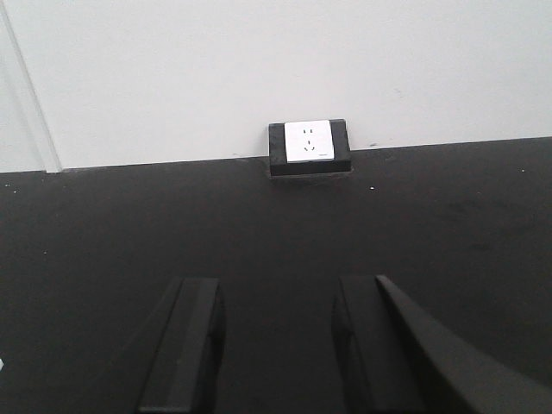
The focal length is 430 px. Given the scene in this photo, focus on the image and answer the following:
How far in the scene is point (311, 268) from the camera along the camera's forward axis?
21.36 inches

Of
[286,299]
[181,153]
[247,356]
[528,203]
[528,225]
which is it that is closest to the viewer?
[247,356]

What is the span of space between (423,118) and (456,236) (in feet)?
0.984

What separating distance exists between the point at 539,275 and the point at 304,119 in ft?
1.496

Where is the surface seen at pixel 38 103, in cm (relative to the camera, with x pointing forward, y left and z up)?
(78.2, 42.9, 16.4)

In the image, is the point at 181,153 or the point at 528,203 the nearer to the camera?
the point at 528,203

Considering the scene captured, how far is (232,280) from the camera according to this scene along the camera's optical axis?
0.534 m

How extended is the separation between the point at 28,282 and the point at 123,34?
1.387 feet

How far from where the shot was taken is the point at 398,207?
649 mm

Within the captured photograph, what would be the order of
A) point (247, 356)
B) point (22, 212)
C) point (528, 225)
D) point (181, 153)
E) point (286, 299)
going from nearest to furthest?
point (247, 356)
point (286, 299)
point (528, 225)
point (22, 212)
point (181, 153)

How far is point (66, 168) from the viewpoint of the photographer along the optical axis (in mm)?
846

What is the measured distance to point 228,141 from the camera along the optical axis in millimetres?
824

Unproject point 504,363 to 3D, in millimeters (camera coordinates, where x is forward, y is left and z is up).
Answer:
(408, -218, -162)

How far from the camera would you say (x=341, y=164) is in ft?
2.456

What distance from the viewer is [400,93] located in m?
0.777

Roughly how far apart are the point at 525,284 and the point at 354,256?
196 millimetres

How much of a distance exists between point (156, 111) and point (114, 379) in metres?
0.763

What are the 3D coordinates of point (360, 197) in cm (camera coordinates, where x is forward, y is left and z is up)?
(68.1, -13.5, -0.8)

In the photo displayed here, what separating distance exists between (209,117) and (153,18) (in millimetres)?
189

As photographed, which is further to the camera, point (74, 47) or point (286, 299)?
point (74, 47)

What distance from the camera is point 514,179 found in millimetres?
692

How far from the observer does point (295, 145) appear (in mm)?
764

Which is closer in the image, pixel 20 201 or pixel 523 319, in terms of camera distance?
pixel 523 319
